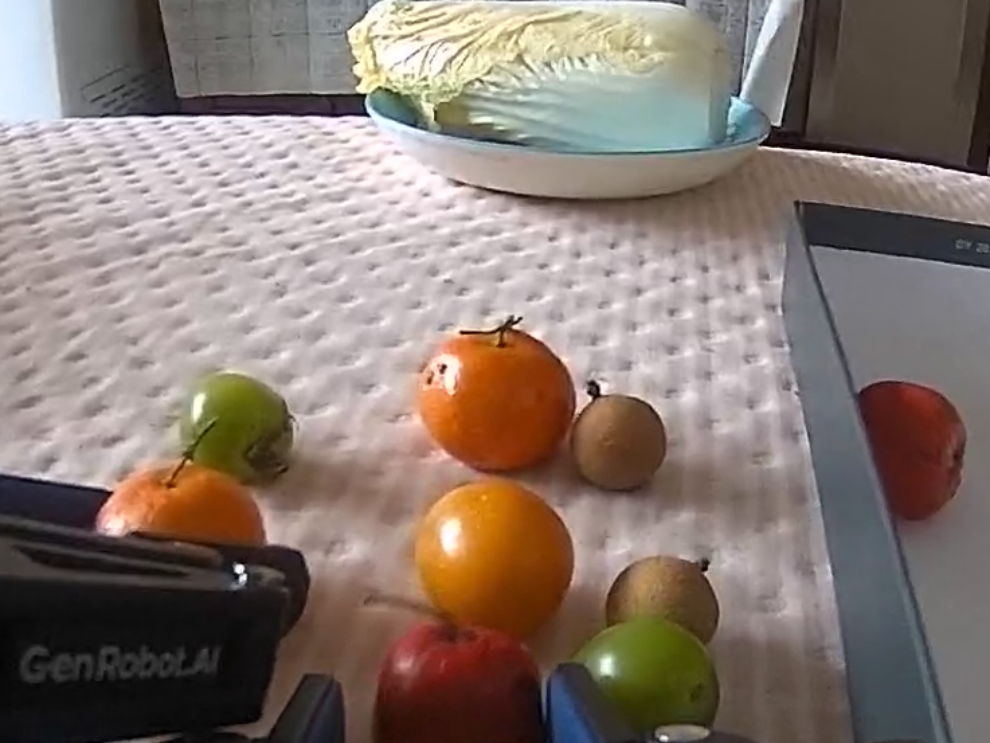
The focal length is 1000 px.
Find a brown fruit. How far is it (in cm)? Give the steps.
Pixel: (618, 437)
Edges: (573, 426), (664, 459)
Span in the image = √((664 - 573)² + (459 - 426)²) = 97 px
Actual span ≈ 2.4 cm
Distance from the camera = focal length × actual span / span in the image = 1000 × 2.4 / 97 = 24.7 cm
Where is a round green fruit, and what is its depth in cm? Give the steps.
Pixel: (238, 425)
Edges: (185, 403), (291, 448)
Span in the image = √((291 - 185)² + (448 - 403)²) = 115 px
Actual span ≈ 2.9 cm
Distance from the camera = focal length × actual span / span in the image = 1000 × 2.9 / 115 = 25.2 cm
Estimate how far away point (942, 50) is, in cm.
184.3
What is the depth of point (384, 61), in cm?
48.7
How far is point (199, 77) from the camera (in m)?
1.83
